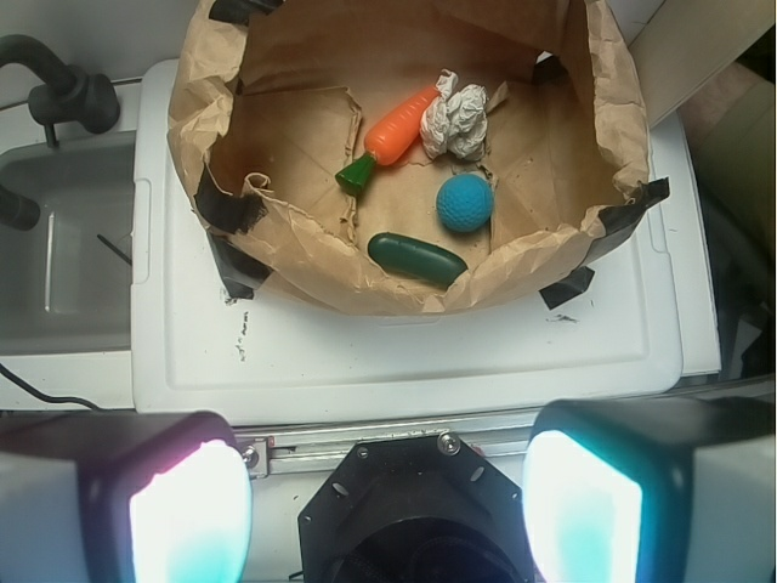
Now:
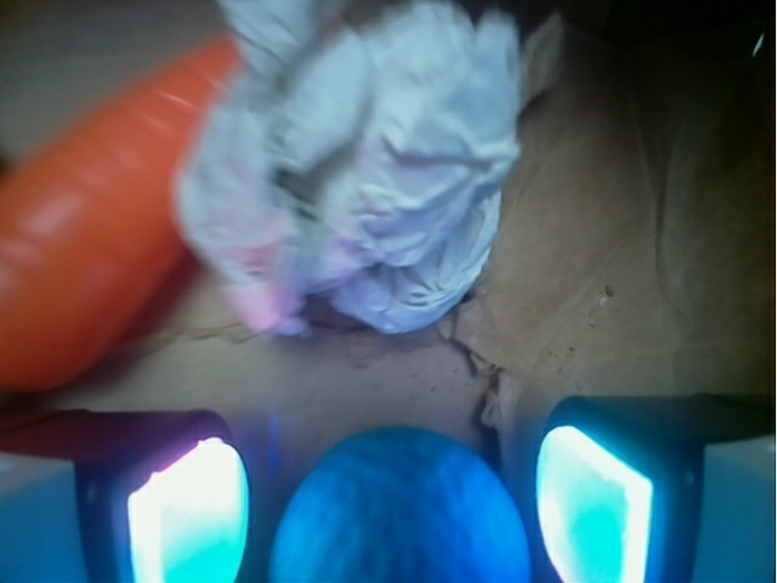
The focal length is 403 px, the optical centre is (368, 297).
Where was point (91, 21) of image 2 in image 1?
[384, 81]
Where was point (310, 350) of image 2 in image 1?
[441, 168]
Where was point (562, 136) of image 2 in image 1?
[515, 113]
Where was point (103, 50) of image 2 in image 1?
[388, 90]
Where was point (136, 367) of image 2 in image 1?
[398, 169]
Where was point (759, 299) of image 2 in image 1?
[581, 158]
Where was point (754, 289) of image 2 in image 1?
[579, 155]
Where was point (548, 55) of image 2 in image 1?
[504, 91]
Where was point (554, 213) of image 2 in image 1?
[512, 134]
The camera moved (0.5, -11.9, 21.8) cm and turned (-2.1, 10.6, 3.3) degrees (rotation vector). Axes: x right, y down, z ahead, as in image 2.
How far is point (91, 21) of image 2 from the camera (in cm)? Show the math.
Same point in image 1: (384, 81)
Lens distortion: too large to triangulate
Depth by eye ~ 7.5 cm
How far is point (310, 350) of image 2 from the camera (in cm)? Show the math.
Same point in image 1: (441, 168)
Lens distortion: small
With the camera's turn undone = (441, 168) rotated by (2.1, -10.6, -3.3) degrees = (358, 152)
Shift in y = 152 - 350 = -198 px
Pixels from centre = 152 - 297 = -145 px
Depth = (focal length * move down - pixels from centre * move ahead) / shift = (403 * (-11.9) - (-145) * 21.8) / (-198) = (-4795.7 - (-3161)) / (-198) = -1634.7 / (-198) = 8.3 cm
